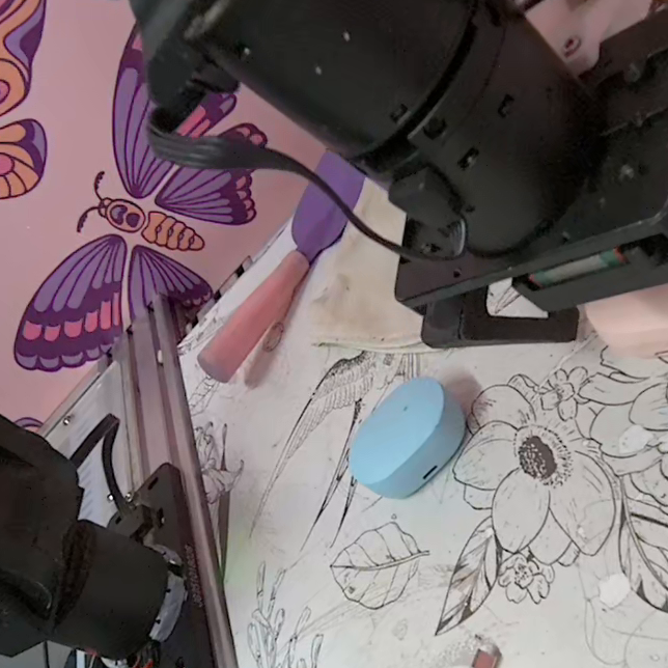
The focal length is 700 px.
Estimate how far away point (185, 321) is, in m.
0.633
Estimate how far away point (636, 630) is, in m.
0.245
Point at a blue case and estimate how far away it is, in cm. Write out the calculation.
Pixel: (411, 436)
Edge pixels: (361, 484), (448, 397)
Size in pixels = √((448 − 361)² + (484 − 397)²) = 123 px
Actual size ≈ 5.6 cm
Depth = focal length × actual size / size in pixels = 700 × 5.6 / 123 = 31.9 cm
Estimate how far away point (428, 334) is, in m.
0.268
